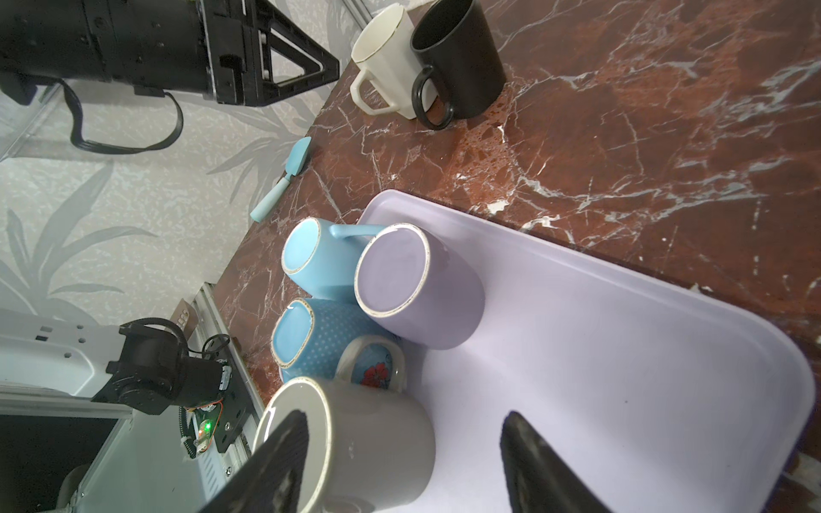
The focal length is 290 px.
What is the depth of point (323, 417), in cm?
16.9
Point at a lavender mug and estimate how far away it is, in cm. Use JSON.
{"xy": [417, 287], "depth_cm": 20.1}
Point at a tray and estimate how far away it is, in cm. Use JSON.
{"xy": [663, 387], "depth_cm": 17.3}
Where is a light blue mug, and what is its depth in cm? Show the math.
Location: (317, 328)
Opposite edges: (271, 338), (398, 346)
Size in the image = √((398 − 271)² + (346 − 338)²) = 127 px
Physical size ≈ 10.8 cm
Depth = focal length × physical size / size in the image = 290 × 10.8 / 127 = 24.7 cm
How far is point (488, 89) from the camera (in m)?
0.343
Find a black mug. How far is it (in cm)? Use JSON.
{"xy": [451, 39], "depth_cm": 29.4}
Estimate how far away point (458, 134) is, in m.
0.371
